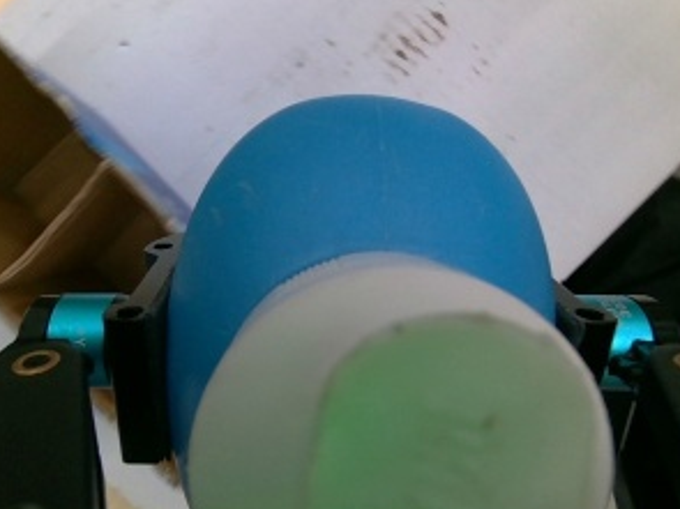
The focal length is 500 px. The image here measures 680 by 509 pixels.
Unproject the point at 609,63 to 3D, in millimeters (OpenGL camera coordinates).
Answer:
(233, 166, -458)

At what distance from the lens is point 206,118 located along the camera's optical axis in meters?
0.417

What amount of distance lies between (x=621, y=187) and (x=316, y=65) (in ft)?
0.933

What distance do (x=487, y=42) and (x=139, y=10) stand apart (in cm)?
30.0

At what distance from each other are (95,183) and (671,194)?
0.485m

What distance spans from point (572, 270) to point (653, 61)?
0.196m

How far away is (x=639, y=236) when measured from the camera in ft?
1.582

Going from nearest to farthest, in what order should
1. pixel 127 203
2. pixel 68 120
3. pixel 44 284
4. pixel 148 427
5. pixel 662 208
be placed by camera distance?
pixel 148 427 < pixel 44 284 < pixel 127 203 < pixel 68 120 < pixel 662 208

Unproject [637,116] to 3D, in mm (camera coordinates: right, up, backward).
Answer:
(257, 120, -461)

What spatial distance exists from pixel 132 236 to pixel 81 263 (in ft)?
0.170

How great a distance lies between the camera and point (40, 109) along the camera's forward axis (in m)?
0.340

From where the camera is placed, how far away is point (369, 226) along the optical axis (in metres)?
0.075

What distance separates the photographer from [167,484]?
16.29 inches

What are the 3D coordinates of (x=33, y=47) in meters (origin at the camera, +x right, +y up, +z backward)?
(-0.261, 0.177, -0.398)

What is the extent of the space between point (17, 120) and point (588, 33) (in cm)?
47.0

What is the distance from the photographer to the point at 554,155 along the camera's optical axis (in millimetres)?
451

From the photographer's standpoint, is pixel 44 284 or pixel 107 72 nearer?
pixel 44 284

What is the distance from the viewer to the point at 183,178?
415 mm

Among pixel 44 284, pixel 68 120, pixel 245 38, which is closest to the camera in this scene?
pixel 44 284

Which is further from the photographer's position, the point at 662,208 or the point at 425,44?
the point at 662,208

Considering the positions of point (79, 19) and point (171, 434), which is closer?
point (171, 434)

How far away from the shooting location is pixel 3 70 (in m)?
0.278

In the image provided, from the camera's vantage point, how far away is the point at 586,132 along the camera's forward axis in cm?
45.5
